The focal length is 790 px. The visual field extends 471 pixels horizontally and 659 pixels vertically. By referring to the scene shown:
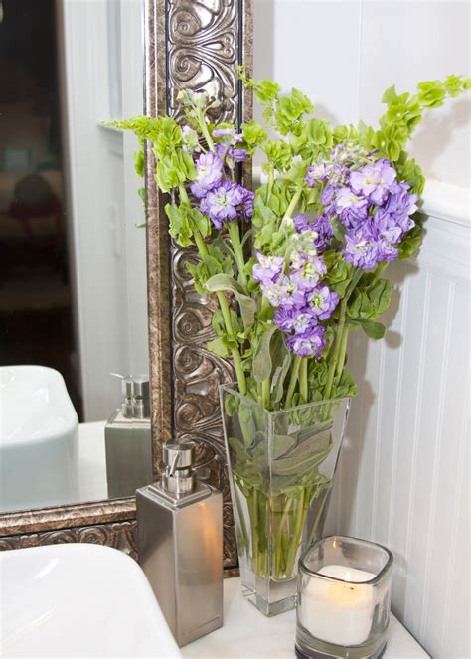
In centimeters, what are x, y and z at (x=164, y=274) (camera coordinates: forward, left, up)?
(90, 8, 6)

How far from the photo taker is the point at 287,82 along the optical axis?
3.20ft

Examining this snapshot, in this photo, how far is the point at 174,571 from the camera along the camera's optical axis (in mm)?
855

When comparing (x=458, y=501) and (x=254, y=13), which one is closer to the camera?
(x=458, y=501)

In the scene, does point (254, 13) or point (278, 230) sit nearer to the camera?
point (278, 230)

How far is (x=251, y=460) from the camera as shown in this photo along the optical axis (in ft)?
2.85

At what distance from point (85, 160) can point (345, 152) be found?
0.29m

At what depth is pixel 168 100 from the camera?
86 cm

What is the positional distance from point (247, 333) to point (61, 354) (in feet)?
0.70

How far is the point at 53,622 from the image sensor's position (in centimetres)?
78

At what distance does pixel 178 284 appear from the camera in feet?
3.00

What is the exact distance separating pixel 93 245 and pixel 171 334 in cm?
14

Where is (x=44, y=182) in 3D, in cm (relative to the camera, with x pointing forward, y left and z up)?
(84, 20, 16)

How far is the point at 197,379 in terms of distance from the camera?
3.12ft

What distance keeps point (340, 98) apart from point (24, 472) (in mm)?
596

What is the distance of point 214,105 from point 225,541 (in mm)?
531

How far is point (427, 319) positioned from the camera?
0.84 m

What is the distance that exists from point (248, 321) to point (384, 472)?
28 cm

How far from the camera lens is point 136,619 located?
724 millimetres

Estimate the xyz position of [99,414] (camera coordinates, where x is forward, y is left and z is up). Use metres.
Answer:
(0.92, 0.16, -0.10)
